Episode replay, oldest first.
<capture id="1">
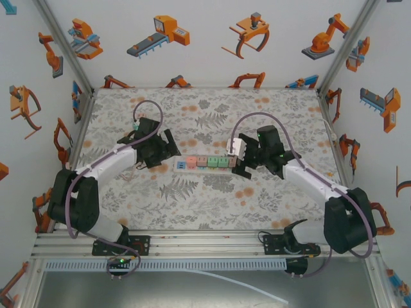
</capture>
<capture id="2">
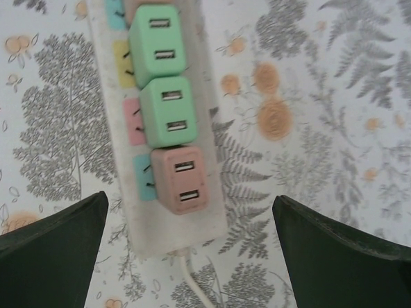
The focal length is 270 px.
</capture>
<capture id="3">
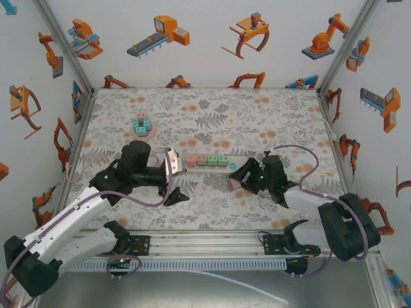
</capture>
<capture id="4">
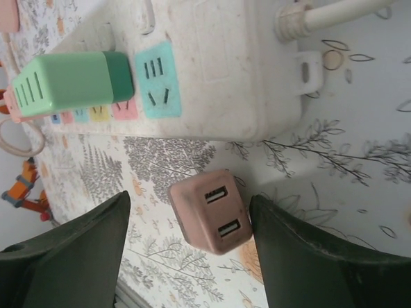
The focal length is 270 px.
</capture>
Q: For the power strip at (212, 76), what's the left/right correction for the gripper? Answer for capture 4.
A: 0.4 in right.
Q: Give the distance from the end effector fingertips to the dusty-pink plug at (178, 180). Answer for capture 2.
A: 0.8 in.
